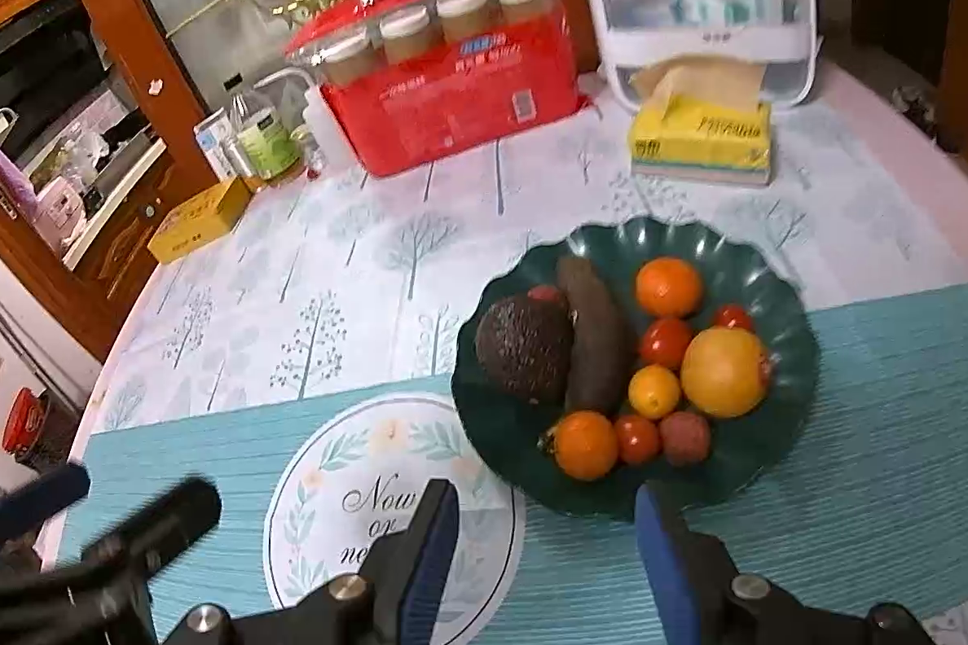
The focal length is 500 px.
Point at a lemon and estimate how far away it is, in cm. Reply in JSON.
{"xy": [728, 365], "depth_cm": 26.4}
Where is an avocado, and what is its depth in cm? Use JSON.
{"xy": [524, 335], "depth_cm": 30.2}
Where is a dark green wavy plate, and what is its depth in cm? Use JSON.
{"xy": [505, 427], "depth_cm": 31.4}
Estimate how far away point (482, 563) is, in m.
0.278
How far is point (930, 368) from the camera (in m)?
0.276
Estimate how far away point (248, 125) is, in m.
0.578
